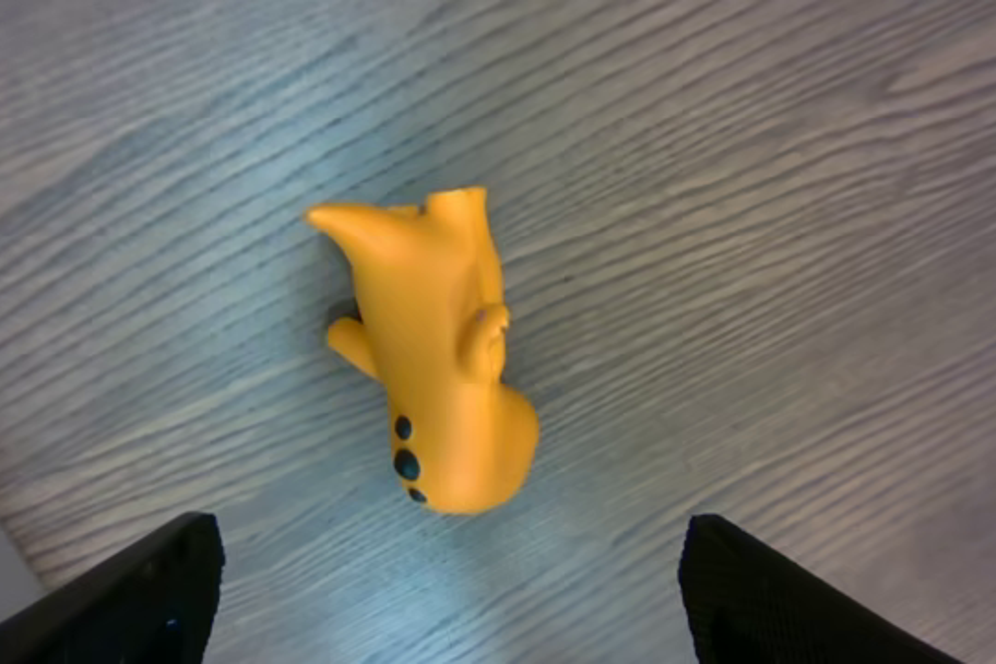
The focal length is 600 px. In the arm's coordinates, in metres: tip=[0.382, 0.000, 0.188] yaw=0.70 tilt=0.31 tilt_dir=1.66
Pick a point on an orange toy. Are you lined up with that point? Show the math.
Orange toy: at (432, 360)
Going straight down, the gripper lands at: (373, 351)
Offset right in the picture ≈ 0.021 m
Offset up in the picture ≈ -0.001 m
Picture right, in the arm's axes = (cos(yaw), sin(yaw)) = (cos(0.70), sin(0.70)) = (0.765, 0.644)
Picture up, in the arm's axes = (-sin(yaw), cos(yaw)) = (-0.644, 0.765)
Move = offset right × picture right + offset up × picture up = 0.021 × (0.765, 0.644) + (-0.001) × (-0.644, 0.765) = (0.017, 0.013) m
New position = tip + move = (0.382, 0.000) + (0.017, 0.013) = (0.399, 0.013) m
Distance to move = √(0.017² + 0.013²) = 0.021 m
Lined up (within 0.02 m)? 0.021 ≥ 0.02, so no
